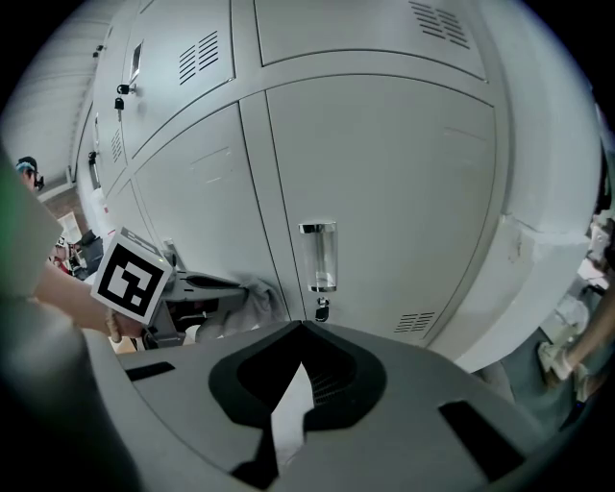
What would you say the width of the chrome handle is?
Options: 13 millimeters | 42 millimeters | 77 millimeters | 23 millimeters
42 millimeters
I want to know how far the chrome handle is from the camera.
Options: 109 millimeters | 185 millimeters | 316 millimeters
185 millimeters
